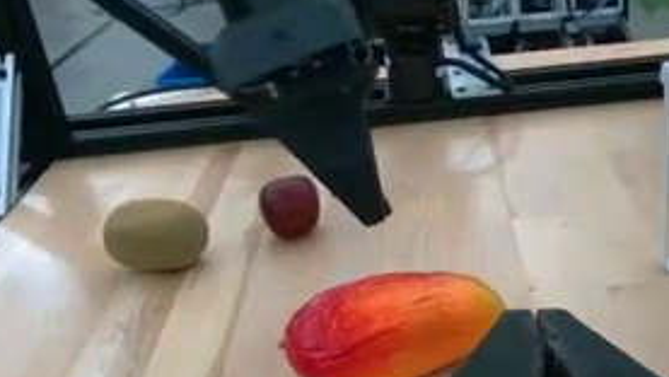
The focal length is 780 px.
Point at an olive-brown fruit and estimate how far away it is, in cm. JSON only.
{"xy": [153, 228], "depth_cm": 53.5}
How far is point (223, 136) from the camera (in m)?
0.760
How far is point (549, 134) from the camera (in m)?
0.718
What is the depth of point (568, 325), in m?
0.099
